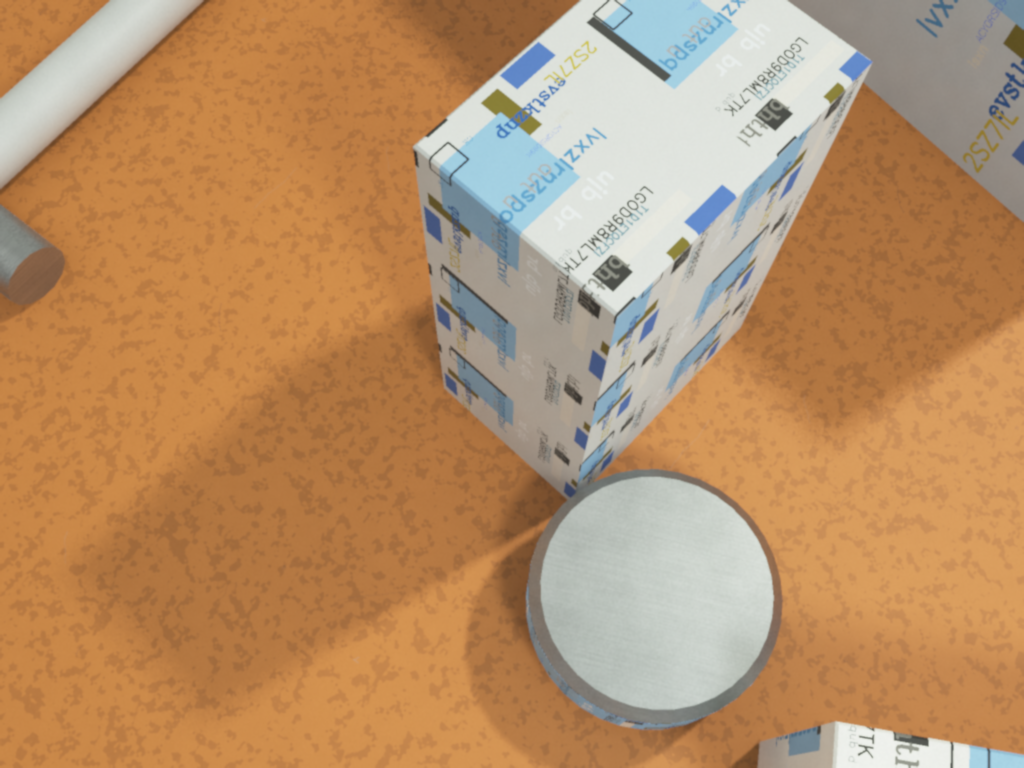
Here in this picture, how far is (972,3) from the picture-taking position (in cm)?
40.7

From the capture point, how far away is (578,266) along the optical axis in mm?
261

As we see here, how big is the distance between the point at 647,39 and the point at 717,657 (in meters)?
0.20

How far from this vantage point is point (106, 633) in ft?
1.29

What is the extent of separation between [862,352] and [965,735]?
5.71 inches

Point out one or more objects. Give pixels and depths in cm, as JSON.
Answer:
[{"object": "box", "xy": [620, 211], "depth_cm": 26.6}]

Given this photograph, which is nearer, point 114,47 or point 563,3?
point 114,47

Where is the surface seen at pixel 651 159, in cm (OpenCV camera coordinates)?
(3.4, -5.5, 27.1)

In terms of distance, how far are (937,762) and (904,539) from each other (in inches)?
5.08

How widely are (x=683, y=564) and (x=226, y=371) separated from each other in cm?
19.0

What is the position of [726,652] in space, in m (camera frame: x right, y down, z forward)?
(0.069, 0.087, 0.360)

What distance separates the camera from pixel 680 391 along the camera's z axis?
1.411 ft

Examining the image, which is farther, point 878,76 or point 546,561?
point 878,76

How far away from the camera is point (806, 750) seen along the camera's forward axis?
0.32m

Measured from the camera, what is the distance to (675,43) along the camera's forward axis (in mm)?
284

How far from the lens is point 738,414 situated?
0.43m

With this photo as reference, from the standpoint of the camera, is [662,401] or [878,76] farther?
[878,76]

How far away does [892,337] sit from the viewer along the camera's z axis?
0.44m
